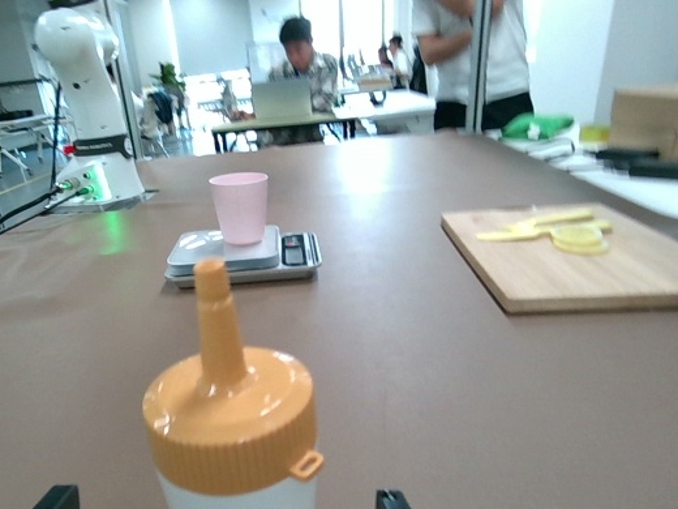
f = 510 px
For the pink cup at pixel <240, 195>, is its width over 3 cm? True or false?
true
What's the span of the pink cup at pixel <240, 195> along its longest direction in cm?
Around 10.0 cm long.
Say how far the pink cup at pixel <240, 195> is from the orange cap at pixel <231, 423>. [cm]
roughly 52.9 cm
